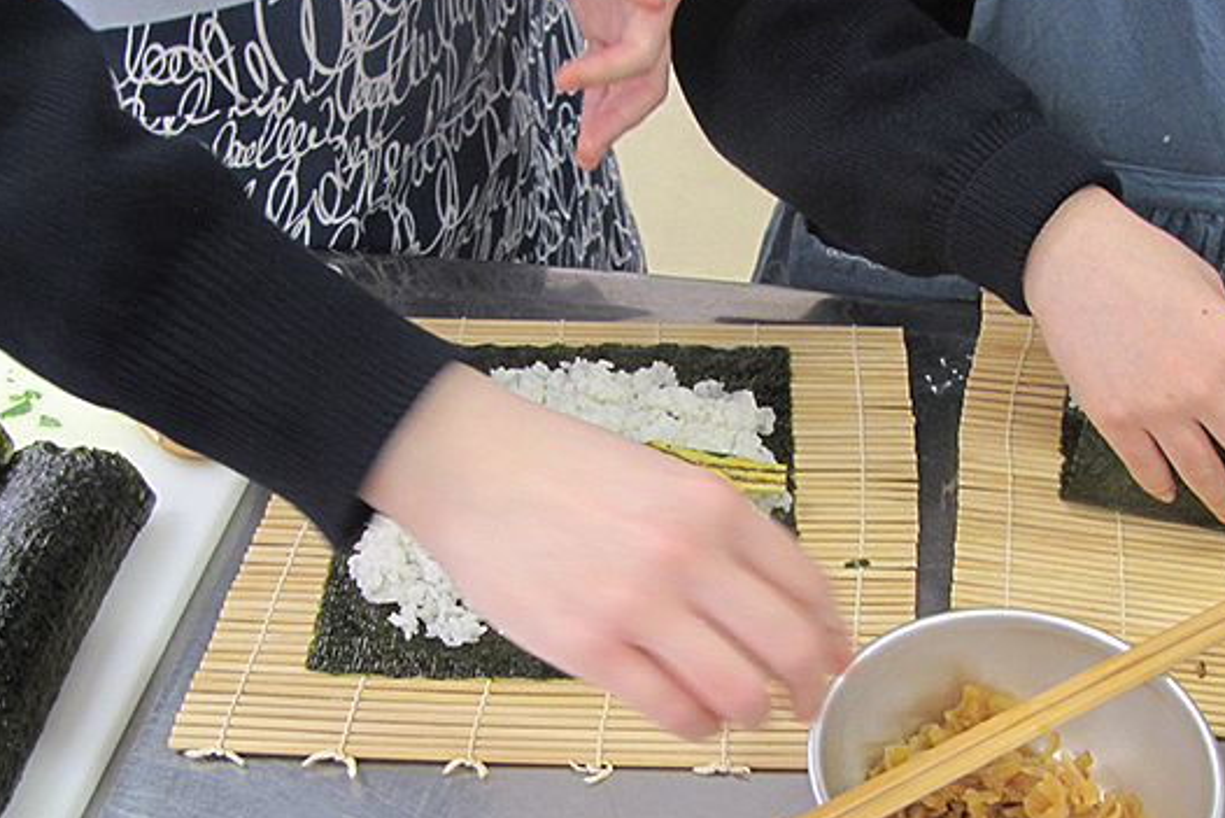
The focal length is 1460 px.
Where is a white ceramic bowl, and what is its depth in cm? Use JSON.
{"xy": [1109, 732], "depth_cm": 52.6}
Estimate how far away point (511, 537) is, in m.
0.399
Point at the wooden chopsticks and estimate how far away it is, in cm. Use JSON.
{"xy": [988, 739], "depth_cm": 47.9}
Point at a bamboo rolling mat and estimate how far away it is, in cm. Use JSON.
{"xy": [569, 711], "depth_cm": 56.6}
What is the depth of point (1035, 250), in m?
0.571
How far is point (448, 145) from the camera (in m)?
0.772
